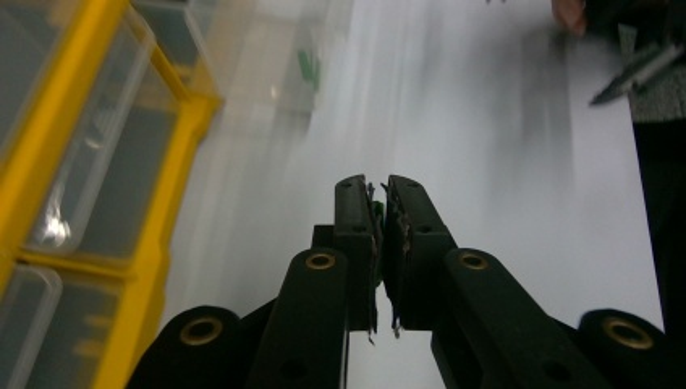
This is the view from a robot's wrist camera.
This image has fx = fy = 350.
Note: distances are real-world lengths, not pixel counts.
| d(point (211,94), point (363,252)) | 0.203 m |
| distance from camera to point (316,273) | 0.069 m |
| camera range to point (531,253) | 0.241 m |
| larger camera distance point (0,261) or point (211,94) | Point (211,94) |
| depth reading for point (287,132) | 0.264 m |
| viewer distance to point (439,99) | 0.278 m |
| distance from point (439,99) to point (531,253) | 0.133 m |
